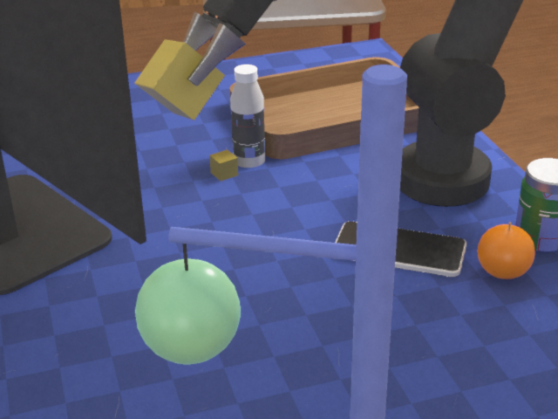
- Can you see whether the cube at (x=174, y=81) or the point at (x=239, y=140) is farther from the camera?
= point at (x=239, y=140)
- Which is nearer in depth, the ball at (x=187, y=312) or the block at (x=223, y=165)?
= ball
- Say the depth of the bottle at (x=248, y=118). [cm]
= 122.9
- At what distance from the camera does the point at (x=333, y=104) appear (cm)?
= 142.4
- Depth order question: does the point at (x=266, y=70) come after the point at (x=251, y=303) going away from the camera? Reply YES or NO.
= YES
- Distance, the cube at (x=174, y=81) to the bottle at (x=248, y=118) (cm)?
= 23.9
